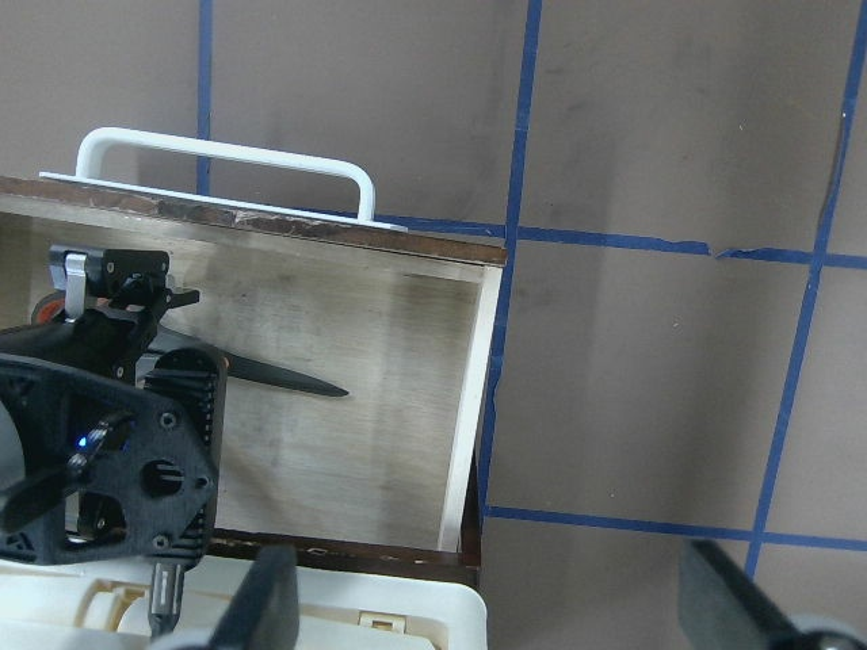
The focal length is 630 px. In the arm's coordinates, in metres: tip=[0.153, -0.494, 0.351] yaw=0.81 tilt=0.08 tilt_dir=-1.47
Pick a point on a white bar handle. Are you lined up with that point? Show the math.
White bar handle: at (103, 138)
Spot straight below the gripper: (476, 372)
Gap right in the picture ≈ -0.203 m
Gap up in the picture ≈ 0.134 m
Picture right, in the arm's axes = (cos(yaw), sin(yaw)) = (cos(0.81), sin(0.81)) = (0.689, 0.724)
Picture up, in the arm's axes = (-sin(yaw), cos(yaw)) = (-0.724, 0.689)
Move = gap right · picture right + gap up · picture up = -0.203 · (0.689, 0.724) + 0.134 · (-0.724, 0.689) = (-0.237, -0.055) m
Target = tip + move = (0.153, -0.494) + (-0.237, -0.055) = (-0.084, -0.549) m
Length of the move = √((-0.237)² + (-0.055)²) = 0.243 m
Lined up (within 0.02 m)? 0.243 ≥ 0.02, so no
